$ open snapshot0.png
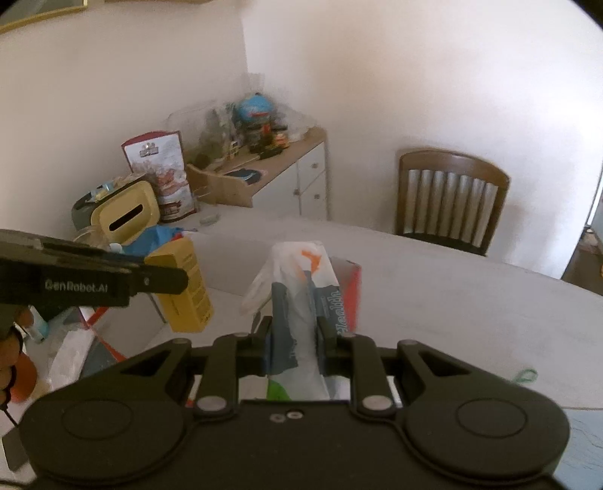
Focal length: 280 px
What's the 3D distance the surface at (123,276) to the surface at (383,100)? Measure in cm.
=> The distance is about 108.9 centimeters.
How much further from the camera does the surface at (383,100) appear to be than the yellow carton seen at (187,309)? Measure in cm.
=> Close to 70.5 centimeters.
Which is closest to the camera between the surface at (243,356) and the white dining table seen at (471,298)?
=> The surface at (243,356) is nearer.
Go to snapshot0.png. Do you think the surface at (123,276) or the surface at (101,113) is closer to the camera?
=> Should be the surface at (123,276).
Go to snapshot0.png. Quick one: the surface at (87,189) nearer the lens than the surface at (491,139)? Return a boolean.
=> true
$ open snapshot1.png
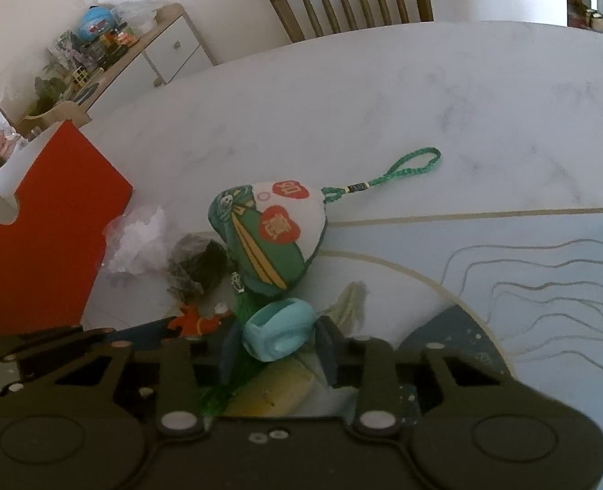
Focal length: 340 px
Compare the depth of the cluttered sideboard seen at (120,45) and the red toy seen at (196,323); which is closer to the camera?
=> Pretty sure it's the red toy.
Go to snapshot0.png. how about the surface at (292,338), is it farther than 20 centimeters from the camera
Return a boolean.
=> false
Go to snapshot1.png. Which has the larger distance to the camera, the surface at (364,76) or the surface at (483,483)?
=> The surface at (364,76), by depth.
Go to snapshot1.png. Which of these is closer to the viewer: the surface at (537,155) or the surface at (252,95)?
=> The surface at (537,155) is closest.
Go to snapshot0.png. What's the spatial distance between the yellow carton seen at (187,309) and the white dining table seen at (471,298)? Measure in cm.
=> approx 41.0 centimeters
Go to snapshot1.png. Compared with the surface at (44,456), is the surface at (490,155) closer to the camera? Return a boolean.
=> false
